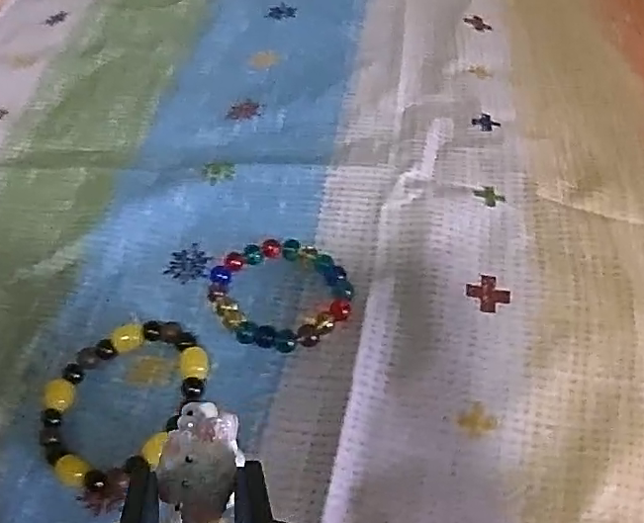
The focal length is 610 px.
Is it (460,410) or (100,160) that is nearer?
(460,410)

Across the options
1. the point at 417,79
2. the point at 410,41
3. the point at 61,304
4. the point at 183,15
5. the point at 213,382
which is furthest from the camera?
the point at 183,15

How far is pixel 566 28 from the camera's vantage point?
40.2 centimetres

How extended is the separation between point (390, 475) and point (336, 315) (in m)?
0.073

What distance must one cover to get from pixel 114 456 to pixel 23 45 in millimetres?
367

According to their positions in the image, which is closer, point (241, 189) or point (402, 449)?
point (402, 449)

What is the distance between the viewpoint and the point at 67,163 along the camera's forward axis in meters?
0.343

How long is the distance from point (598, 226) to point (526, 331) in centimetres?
7.8

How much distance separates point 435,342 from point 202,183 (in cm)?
15.0

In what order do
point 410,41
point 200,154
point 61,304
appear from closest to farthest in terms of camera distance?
1. point 61,304
2. point 200,154
3. point 410,41

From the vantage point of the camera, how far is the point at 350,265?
0.281 metres

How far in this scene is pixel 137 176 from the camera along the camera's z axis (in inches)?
12.96

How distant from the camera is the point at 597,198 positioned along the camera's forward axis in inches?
11.69

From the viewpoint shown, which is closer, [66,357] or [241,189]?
[66,357]

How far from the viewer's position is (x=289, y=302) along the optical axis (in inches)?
10.63

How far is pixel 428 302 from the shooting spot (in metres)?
0.264

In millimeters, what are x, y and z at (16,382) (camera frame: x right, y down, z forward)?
(-141, 54, 252)

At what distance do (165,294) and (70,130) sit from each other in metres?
0.156

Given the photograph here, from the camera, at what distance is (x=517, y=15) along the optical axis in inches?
16.17

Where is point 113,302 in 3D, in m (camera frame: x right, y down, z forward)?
(-0.099, 0.018, 0.279)

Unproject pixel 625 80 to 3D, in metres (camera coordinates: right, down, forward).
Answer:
(0.209, -0.126, 0.364)

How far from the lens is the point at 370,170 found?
31.4cm

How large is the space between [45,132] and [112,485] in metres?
0.248
